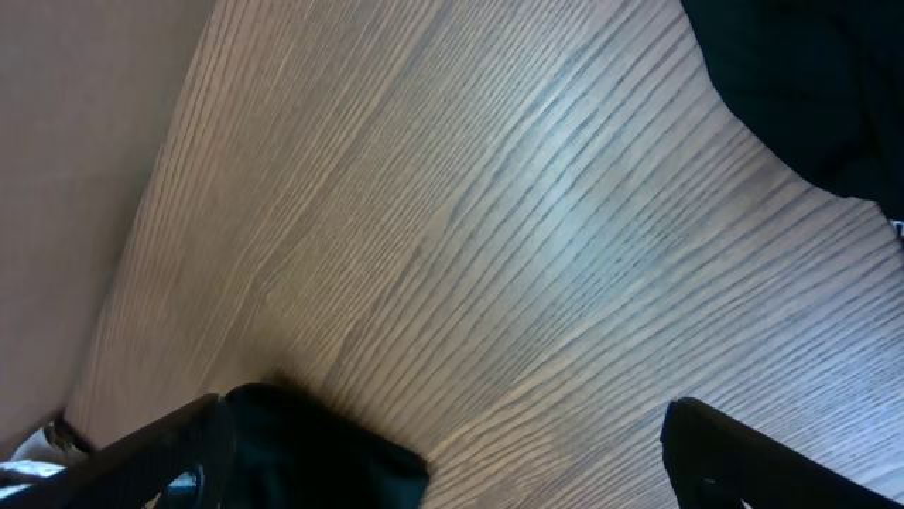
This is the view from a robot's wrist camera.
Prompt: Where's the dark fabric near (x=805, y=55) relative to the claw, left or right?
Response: right

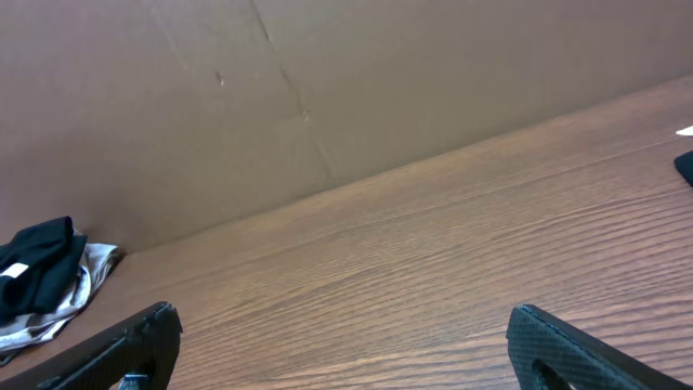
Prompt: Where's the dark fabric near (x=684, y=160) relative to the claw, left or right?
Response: right

